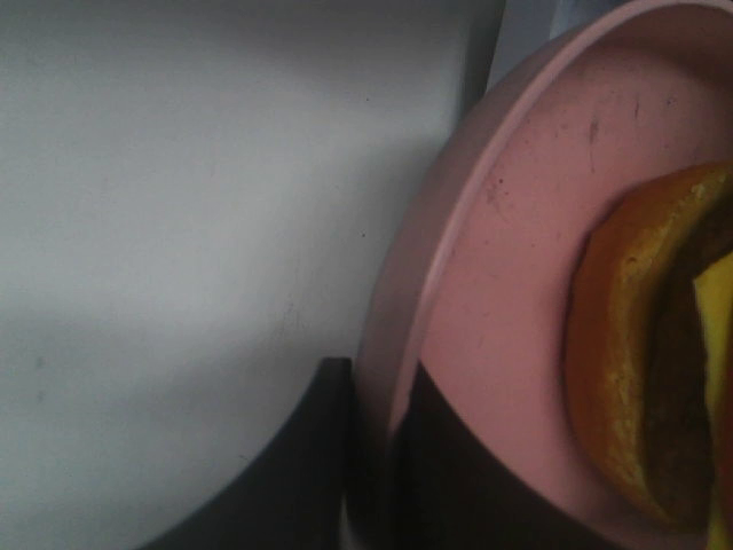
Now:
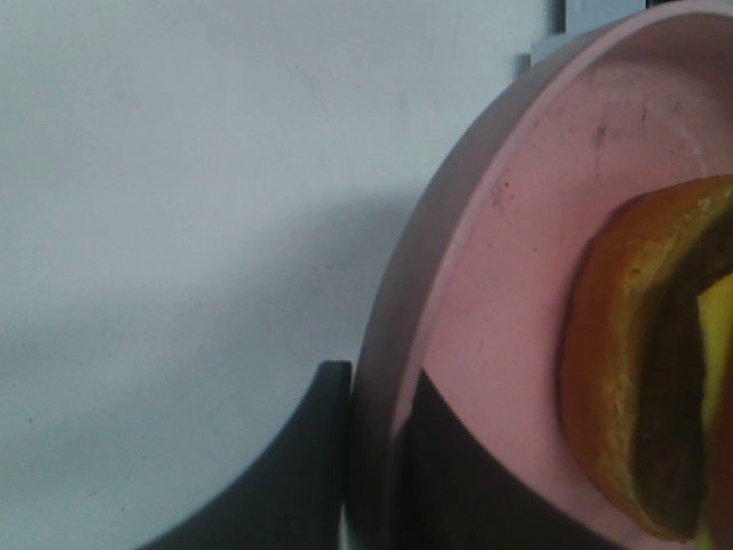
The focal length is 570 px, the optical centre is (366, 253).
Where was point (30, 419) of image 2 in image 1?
out of view
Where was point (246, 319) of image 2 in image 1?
out of view
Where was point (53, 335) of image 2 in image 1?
out of view
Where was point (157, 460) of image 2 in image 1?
out of view
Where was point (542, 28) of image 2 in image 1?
out of view
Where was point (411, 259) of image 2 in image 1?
moved
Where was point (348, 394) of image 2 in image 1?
on the gripper
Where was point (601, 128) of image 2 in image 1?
moved
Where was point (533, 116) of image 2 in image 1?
moved
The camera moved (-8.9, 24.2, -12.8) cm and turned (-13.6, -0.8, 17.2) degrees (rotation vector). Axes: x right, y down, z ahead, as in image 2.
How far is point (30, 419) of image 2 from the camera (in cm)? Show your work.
In image 1: out of view, so can't triangulate
Depth ≈ 24.1 cm
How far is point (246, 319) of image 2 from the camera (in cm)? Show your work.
In image 1: out of view, so can't triangulate
Depth ≈ 29.3 cm
